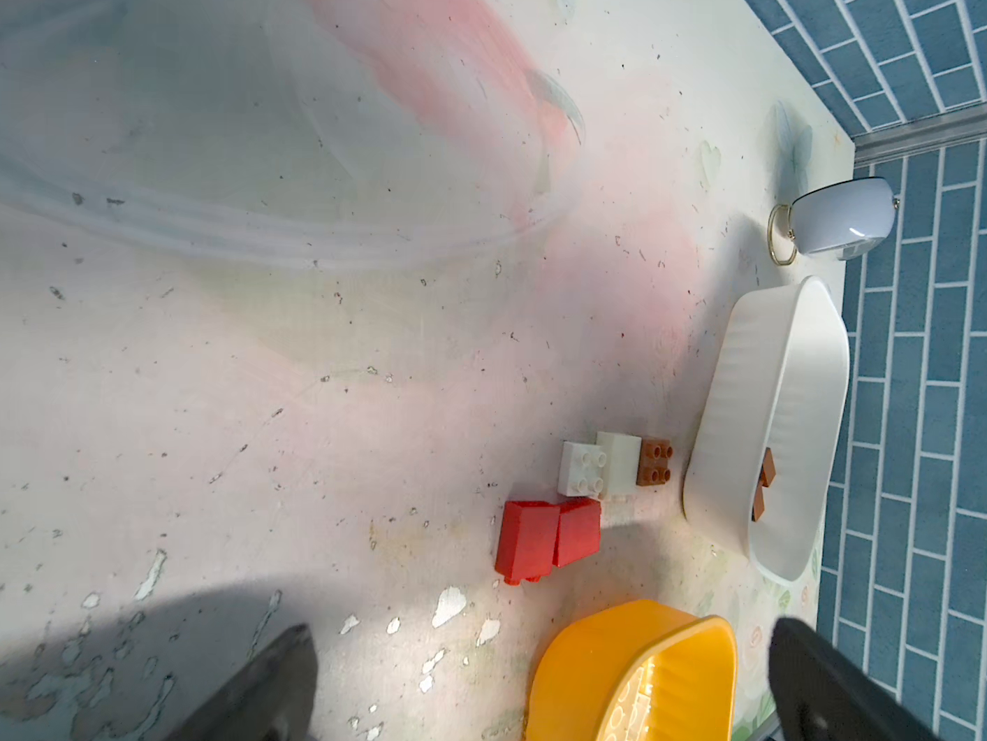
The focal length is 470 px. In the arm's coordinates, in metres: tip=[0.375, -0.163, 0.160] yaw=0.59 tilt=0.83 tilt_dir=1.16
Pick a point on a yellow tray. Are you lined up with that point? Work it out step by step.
Yellow tray: at (563, 653)
Going straight down, the gripper lands at: (299, 482)
Offset right in the image ~ 0.144 m
Offset up in the image ~ -0.125 m
Image right, in the arm's axes = (cos(yaw), sin(yaw)) = (cos(0.59), sin(0.59)) = (0.831, 0.556)
Image up, in the arm's axes = (-sin(yaw), cos(yaw)) = (-0.556, 0.831)
Move = offset right * image right + offset up * image up = 0.144 * (0.831, 0.556) + (-0.125) * (-0.556, 0.831) = (0.189, -0.024) m
New position = tip + move = (0.375, -0.163) + (0.189, -0.024) = (0.564, -0.187) m
Length of the move = sqrt(0.189**2 + (-0.024)**2) = 0.191 m
Lined up (within 0.02 m)? 0.191 >= 0.02, so no
